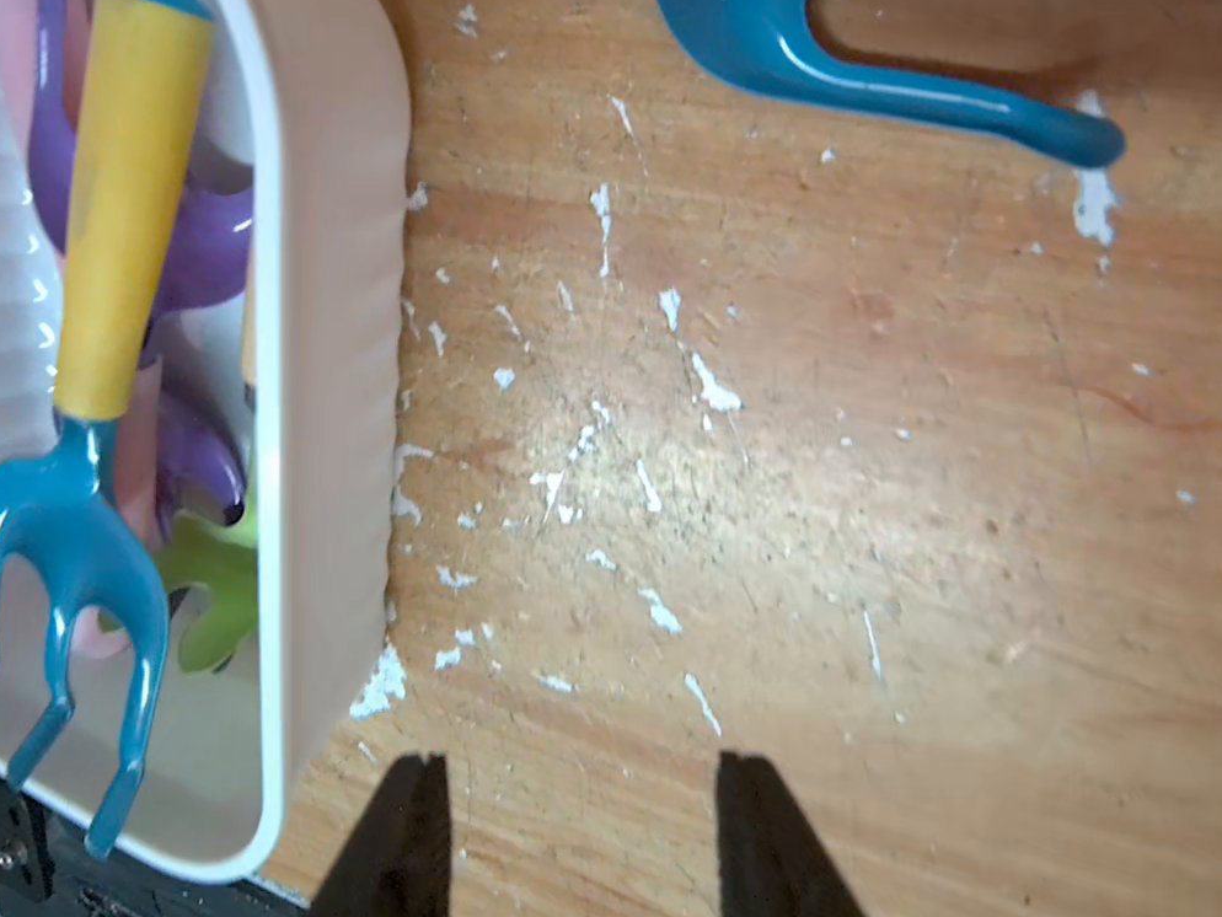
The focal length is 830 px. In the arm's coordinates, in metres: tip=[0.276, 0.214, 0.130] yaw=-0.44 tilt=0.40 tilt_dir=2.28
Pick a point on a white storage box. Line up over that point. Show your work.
White storage box: pixel (325, 193)
Spot straight below the gripper: (783, 426)
Gap right in the image ≈ -0.089 m
Gap up in the image ≈ 0.053 m
Image right, in the arm's axes = (cos(yaw), sin(yaw)) = (cos(-0.44), sin(-0.44)) = (0.905, -0.426)
Image up, in the arm's axes = (-sin(yaw), cos(yaw)) = (0.426, 0.905)
Move = gap right × image right + gap up × image up = -0.089 × (0.905, -0.426) + 0.053 × (0.426, 0.905) = (-0.058, 0.086) m
New position = tip + move = (0.276, 0.214) + (-0.058, 0.086) = (0.218, 0.300) m
Length of the move = √((-0.058)² + 0.086²) = 0.104 m
Lined up to begin with (within 0.02 m)? 0.104 ≥ 0.02, so no
